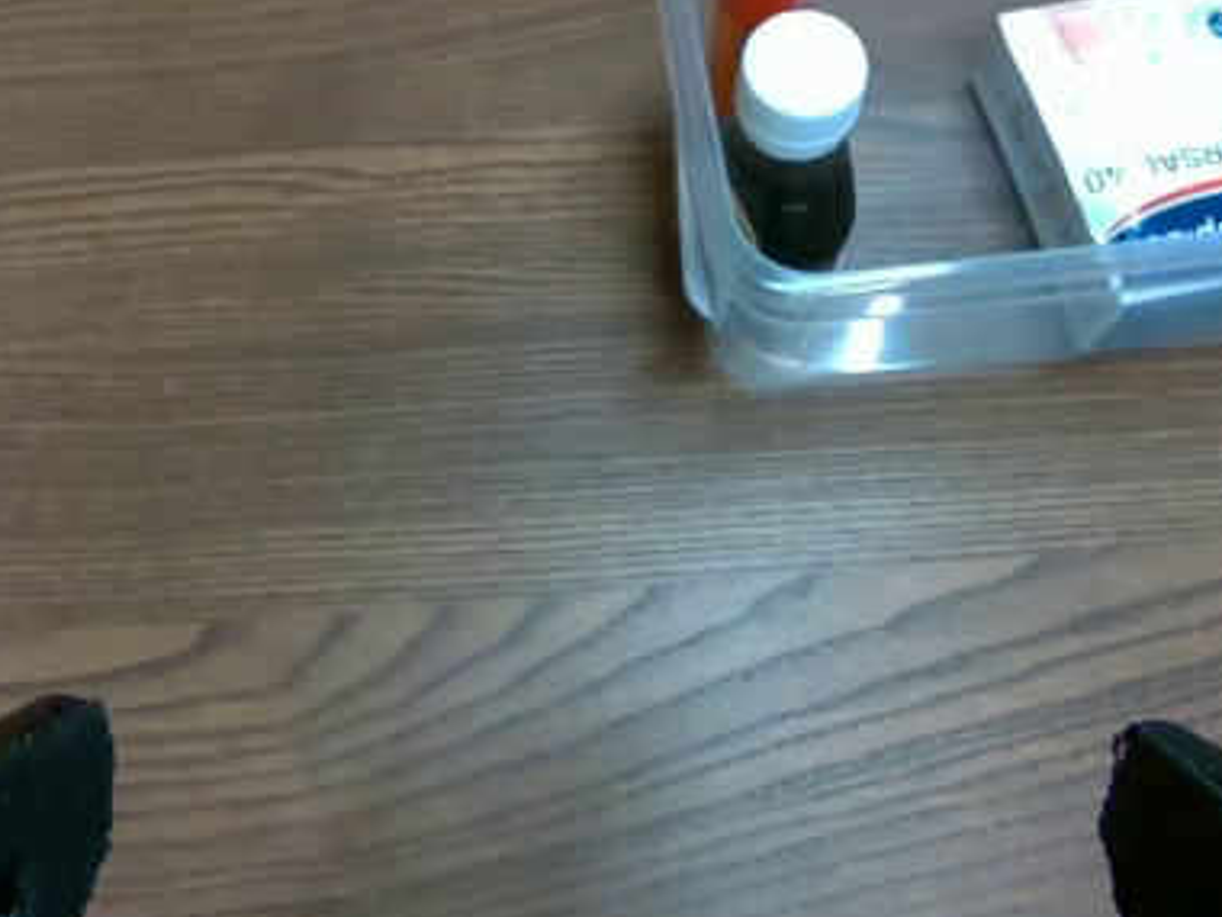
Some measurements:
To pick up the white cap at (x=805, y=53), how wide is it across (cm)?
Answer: Just about 2.9 cm.
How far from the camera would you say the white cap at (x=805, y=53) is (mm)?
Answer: About 242 mm from the camera.
